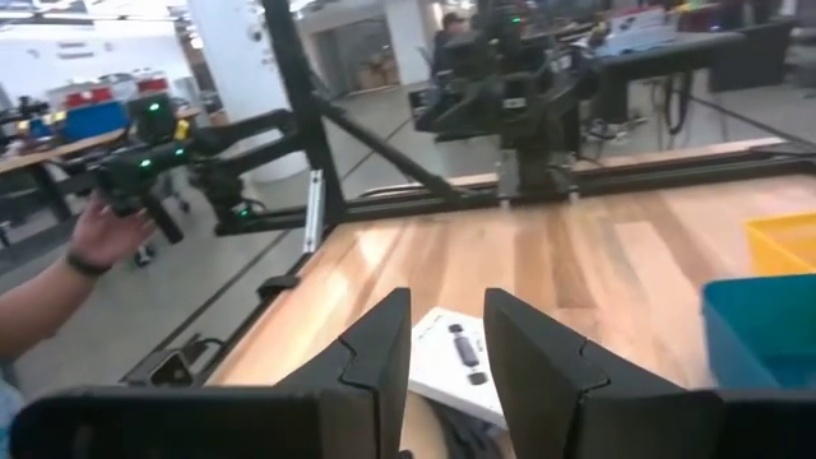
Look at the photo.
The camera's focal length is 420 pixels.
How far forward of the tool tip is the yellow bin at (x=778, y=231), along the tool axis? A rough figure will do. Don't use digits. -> Twenty-seven centimetres.
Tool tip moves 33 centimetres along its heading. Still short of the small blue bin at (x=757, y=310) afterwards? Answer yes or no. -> No.
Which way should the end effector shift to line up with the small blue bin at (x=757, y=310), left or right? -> Right.
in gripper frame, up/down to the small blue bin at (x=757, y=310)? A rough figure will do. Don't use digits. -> Eleven centimetres down.
